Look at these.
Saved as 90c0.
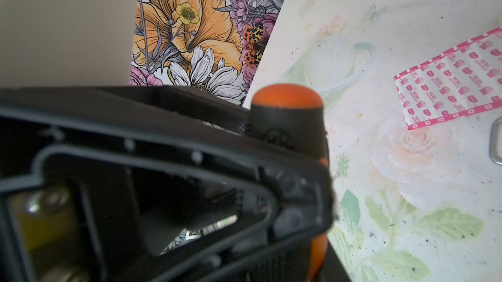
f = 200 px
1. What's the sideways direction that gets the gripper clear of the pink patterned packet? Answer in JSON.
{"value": "left"}
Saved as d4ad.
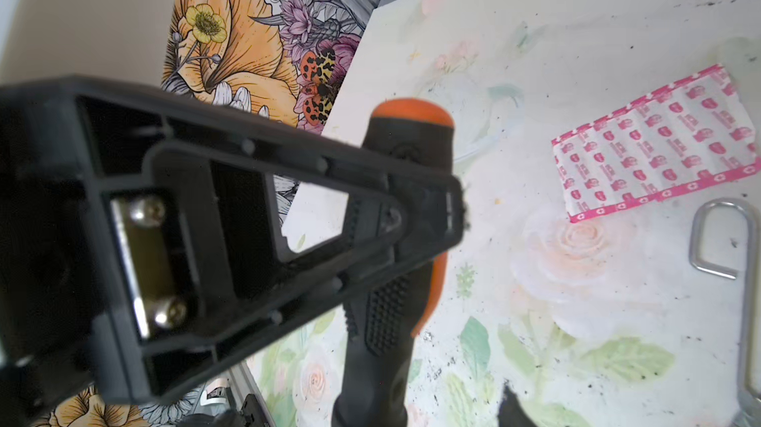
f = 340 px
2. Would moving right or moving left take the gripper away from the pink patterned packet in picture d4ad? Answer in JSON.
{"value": "left"}
